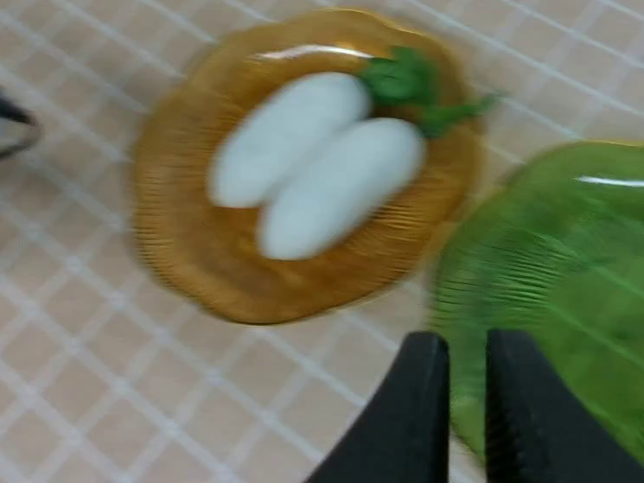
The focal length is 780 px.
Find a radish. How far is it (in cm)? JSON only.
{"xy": [366, 164], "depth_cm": 46.4}
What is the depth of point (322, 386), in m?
0.44
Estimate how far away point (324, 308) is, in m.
0.45
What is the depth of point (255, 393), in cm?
43.8
